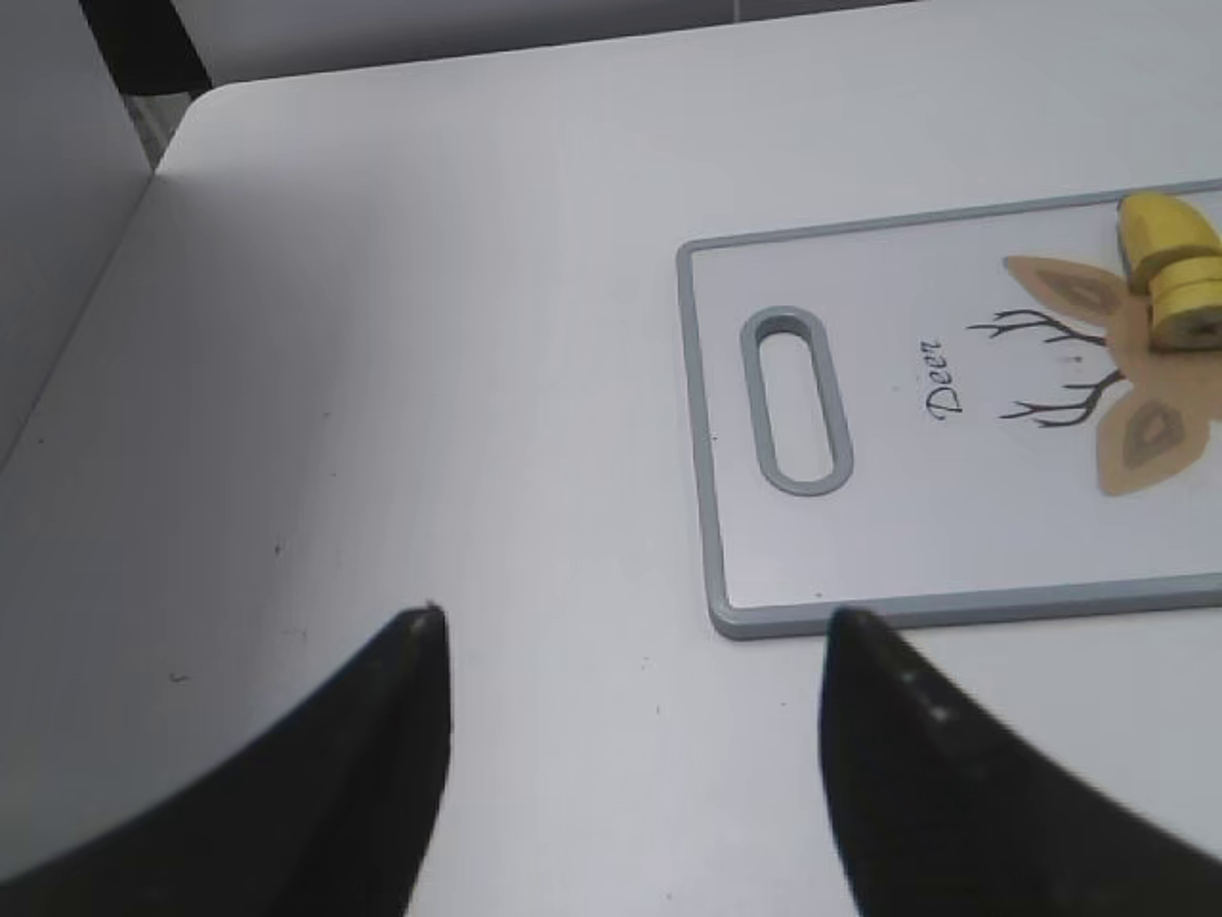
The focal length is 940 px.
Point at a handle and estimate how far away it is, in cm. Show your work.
Pixel: (783, 319)
Opposite edges: (751, 408), (838, 395)
Size in pixels = √((838 - 751)² + (408 - 395)²) = 88 px
Actual size ≈ 3.8 cm
Distance = focal length × actual size / size in pixels = 940 × 3.8 / 88 = 40.6 cm
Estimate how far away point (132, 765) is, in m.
0.352
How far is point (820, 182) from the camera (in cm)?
51.2
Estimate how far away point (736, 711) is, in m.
0.337
